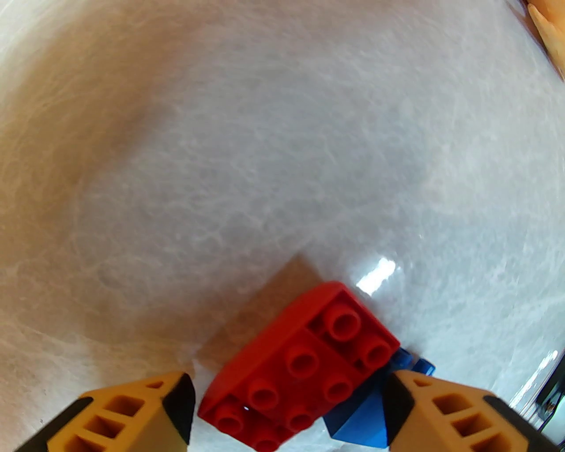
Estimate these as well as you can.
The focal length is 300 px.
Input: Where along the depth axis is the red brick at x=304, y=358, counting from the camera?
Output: 8.1 centimetres.
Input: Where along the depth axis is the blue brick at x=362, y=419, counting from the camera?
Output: 9.2 centimetres.
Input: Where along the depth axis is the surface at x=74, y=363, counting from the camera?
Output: 9.2 centimetres.
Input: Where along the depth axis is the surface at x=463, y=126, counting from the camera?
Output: 10.1 centimetres.
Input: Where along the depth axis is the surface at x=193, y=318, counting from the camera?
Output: 9.6 centimetres.
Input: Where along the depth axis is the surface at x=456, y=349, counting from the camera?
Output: 11.3 centimetres.
